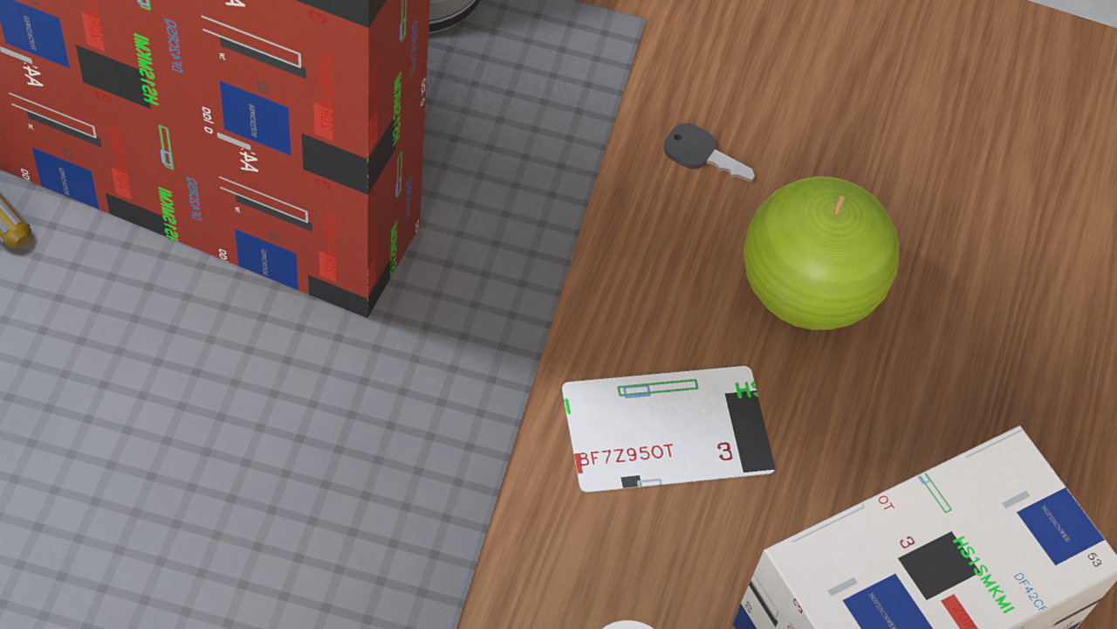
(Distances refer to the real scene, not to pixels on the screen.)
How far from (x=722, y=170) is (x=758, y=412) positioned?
0.13 meters

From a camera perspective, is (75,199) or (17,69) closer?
(17,69)

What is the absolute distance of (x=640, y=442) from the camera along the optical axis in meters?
0.79

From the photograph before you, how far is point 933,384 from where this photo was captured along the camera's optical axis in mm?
818

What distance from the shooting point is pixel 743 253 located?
2.781ft

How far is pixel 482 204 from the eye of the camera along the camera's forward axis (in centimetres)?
84.8

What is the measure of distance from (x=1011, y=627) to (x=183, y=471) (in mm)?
340

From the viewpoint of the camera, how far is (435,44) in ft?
2.94

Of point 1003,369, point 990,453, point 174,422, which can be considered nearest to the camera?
point 990,453

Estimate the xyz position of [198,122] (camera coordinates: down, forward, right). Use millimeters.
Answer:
(-78, 737, -146)

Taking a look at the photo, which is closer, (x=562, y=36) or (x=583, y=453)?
(x=583, y=453)

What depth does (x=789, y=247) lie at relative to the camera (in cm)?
78.4

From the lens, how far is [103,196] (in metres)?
0.81

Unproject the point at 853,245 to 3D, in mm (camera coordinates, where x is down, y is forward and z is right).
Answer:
(-30, 781, 126)

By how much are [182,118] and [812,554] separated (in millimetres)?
306

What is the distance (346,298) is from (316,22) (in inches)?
6.95

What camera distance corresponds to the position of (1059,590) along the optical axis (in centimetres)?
68.8

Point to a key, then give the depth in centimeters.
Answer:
[701,151], 87.4 centimeters
